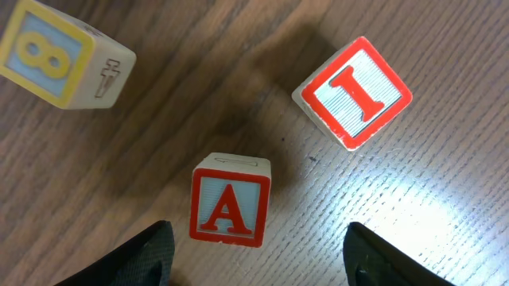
What distance separates the block located at (62, 59) from the camera?
[A] 2 cm
[B] 18 cm
[C] 5 cm
[D] 9 cm
-> D
sideways move needed to align with the block located at (62, 59)?
[A] right by 7 cm
[B] left by 7 cm
-> B
